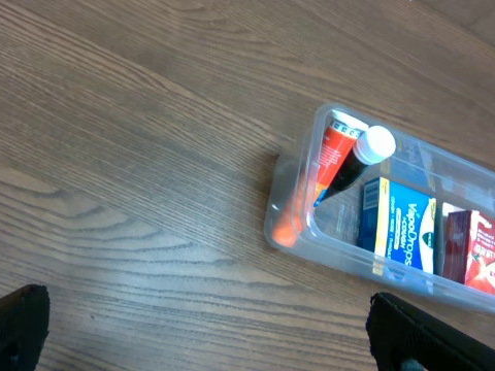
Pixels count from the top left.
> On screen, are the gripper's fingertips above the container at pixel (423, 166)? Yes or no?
No.
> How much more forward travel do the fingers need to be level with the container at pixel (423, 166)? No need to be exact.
26 centimetres.
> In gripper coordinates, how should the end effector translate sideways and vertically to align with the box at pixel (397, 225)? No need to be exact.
Right by 21 centimetres / down by 13 centimetres.
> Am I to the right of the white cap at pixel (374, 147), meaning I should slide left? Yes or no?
No.
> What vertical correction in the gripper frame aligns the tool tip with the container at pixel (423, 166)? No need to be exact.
Down by 7 centimetres.
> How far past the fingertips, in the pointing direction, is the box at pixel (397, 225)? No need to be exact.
24 centimetres.
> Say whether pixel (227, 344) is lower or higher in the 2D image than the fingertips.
Lower.
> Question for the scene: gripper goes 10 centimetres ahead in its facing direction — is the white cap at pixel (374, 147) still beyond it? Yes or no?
Yes.
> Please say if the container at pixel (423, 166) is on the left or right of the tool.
Right.
